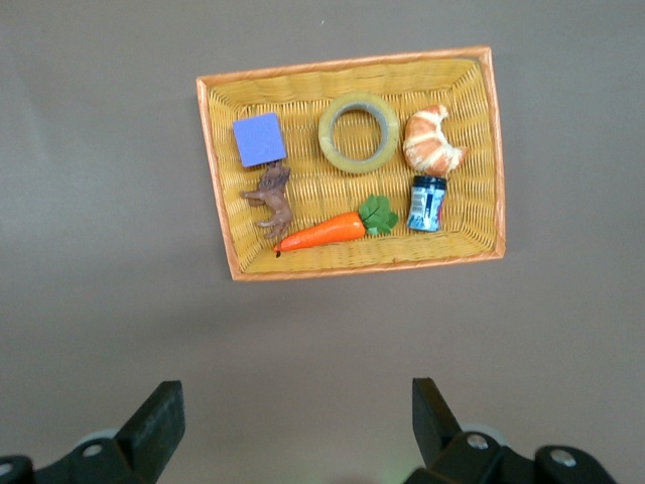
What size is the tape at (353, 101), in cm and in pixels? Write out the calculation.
Actual span ≈ 10.8 cm
Edges: (359, 92), (359, 172)
Span in the image = 172 − 92 = 80 px
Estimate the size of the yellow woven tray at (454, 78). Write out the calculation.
Actual span ≈ 38.9 cm
Edges: (213, 181), (501, 151)
Span in the image = √((501 − 213)² + (181 − 151)²) = 290 px
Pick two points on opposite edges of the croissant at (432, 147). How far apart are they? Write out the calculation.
Actual span ≈ 9.5 cm
Edges: (415, 113), (446, 173)
Span in the image = √((446 − 415)² + (173 − 113)²) = 68 px
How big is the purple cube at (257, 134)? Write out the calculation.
Actual span ≈ 6.1 cm
Edges: (254, 117), (264, 162)
Span in the image = √((264 − 254)² + (162 − 117)²) = 46 px
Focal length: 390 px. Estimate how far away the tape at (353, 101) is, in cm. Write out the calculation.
Distance from the camera = focal length × actual span ÷ span in the image = 390 × 10.8 ÷ 80 = 52.6 cm
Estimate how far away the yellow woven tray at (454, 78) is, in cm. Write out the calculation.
Distance from the camera = focal length × actual span ÷ span in the image = 390 × 38.9 ÷ 290 = 52.3 cm
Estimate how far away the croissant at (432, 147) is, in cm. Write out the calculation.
Distance from the camera = focal length × actual span ÷ span in the image = 390 × 9.5 ÷ 68 = 54.5 cm
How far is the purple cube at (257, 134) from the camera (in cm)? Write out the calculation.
Distance from the camera = focal length × actual span ÷ span in the image = 390 × 6.1 ÷ 46 = 51.7 cm
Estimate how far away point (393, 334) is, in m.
0.608
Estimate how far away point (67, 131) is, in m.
0.588
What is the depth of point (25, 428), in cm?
64.6
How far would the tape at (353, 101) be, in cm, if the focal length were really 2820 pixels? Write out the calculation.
Distance from the camera = focal length × actual span ÷ span in the image = 2820 × 10.8 ÷ 80 = 380.7 cm
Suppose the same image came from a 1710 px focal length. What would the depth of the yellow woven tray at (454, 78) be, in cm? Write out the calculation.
Distance from the camera = focal length × actual span ÷ span in the image = 1710 × 38.9 ÷ 290 = 229.4 cm
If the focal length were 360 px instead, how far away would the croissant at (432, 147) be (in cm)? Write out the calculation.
Distance from the camera = focal length × actual span ÷ span in the image = 360 × 9.5 ÷ 68 = 50.3 cm
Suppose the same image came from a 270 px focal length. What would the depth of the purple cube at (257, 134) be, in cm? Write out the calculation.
Distance from the camera = focal length × actual span ÷ span in the image = 270 × 6.1 ÷ 46 = 35.8 cm
